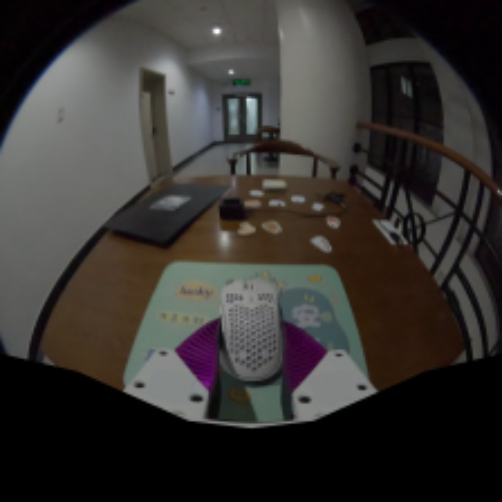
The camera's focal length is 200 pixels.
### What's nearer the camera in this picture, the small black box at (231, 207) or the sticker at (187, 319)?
The sticker, I think.

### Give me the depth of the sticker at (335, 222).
It's roughly 40.2 centimeters from the lens.

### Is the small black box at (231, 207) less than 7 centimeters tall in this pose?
Yep

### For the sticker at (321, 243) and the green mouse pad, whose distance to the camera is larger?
The sticker is deeper.

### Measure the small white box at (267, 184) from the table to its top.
It stands 2.0 centimeters high.

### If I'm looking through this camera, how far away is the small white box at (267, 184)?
The small white box at (267, 184) sits about 53.9 centimeters away.

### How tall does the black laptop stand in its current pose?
It's 1.7 centimeters tall.

